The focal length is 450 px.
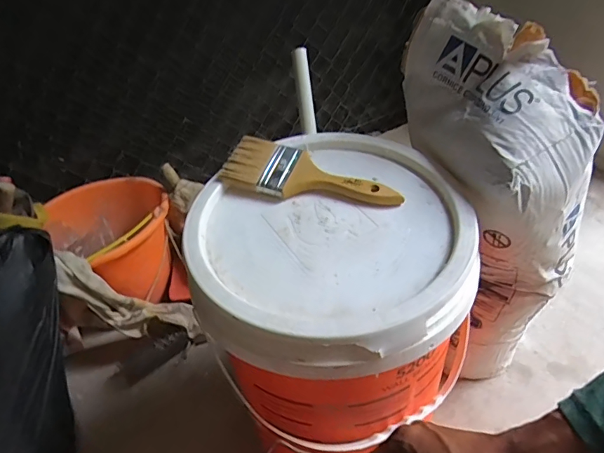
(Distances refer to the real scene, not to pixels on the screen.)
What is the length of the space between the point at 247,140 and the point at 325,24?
841mm

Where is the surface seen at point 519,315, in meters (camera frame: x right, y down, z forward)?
(0.293, 0.119, 0.604)

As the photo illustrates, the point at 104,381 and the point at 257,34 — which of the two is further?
the point at 257,34

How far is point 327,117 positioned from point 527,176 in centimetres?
105.8

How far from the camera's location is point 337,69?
1.369 m

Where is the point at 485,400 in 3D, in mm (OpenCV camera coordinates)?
(290, 276, 712)

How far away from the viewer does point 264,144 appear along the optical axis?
0.545 metres

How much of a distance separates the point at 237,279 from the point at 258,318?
61 millimetres

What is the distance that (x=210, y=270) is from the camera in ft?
1.435

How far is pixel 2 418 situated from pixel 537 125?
0.748m

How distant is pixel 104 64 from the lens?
3.349ft

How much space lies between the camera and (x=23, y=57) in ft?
3.102

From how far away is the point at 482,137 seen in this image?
46.3 cm

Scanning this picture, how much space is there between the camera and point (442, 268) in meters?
0.416

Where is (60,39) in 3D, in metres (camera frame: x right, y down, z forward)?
(-0.514, -0.398, 0.955)

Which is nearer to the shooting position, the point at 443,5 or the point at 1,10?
the point at 443,5

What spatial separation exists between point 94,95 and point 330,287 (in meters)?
0.888

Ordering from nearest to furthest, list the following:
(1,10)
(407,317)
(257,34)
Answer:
(407,317) → (1,10) → (257,34)

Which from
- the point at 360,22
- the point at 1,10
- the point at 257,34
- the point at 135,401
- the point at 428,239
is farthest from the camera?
the point at 360,22

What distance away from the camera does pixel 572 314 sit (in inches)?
33.13

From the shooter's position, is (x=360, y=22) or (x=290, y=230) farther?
(x=360, y=22)

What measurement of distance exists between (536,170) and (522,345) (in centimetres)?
46.1

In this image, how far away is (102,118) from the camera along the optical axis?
1087 millimetres
